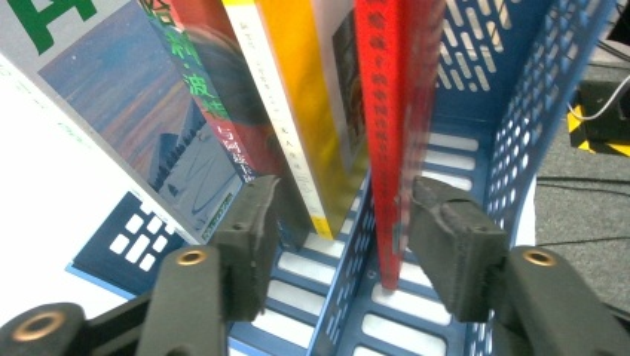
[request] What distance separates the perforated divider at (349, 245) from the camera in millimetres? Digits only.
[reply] 190
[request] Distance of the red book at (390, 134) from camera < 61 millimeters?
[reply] nope
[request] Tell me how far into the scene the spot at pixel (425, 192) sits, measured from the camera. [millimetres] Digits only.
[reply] 91
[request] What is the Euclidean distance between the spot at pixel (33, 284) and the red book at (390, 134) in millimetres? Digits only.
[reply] 366
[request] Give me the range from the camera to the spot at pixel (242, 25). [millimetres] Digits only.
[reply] 125
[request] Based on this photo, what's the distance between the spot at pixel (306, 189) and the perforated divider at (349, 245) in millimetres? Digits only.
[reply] 49
